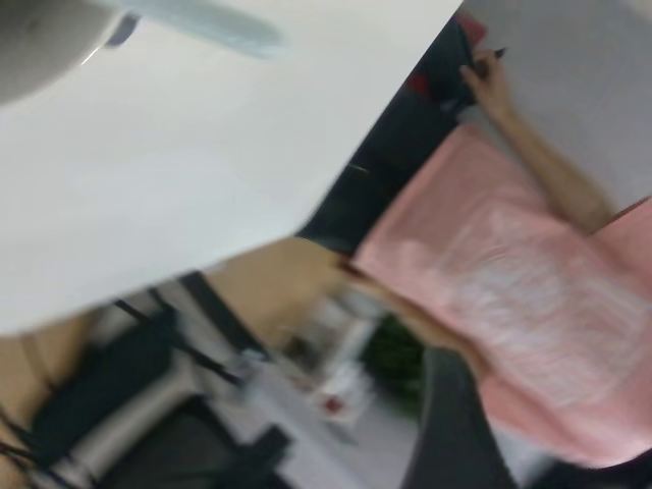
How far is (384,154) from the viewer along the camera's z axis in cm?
115.0

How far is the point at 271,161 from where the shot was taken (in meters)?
0.579

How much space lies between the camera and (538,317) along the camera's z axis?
1046 mm

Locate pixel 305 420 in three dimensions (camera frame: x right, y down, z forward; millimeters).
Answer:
(-116, 706, 2615)

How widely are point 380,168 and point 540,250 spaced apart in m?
0.316

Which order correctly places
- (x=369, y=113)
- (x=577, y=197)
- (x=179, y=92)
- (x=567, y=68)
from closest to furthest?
(x=179, y=92) < (x=369, y=113) < (x=577, y=197) < (x=567, y=68)

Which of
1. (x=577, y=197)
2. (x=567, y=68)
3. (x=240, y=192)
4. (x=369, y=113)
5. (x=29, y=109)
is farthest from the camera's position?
(x=567, y=68)

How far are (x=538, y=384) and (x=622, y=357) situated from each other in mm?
145

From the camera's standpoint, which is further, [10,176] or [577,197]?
[577,197]

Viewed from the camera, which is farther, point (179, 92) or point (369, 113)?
point (369, 113)

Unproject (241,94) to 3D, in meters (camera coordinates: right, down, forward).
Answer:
(-0.067, -0.116, 0.460)

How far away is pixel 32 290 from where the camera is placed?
434 millimetres

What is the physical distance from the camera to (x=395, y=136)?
115.1 centimetres

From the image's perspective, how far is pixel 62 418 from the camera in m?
1.498

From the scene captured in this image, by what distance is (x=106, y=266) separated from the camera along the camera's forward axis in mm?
487

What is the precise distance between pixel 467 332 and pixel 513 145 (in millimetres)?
345

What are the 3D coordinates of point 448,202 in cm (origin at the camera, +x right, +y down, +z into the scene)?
(20.4, -8.7, 109.9)

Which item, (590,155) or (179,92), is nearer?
(179,92)

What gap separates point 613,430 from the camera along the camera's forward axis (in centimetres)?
104.7

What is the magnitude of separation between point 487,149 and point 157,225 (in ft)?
2.503

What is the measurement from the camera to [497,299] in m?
1.066

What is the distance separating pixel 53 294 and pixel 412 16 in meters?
0.397

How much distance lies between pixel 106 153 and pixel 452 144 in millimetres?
834
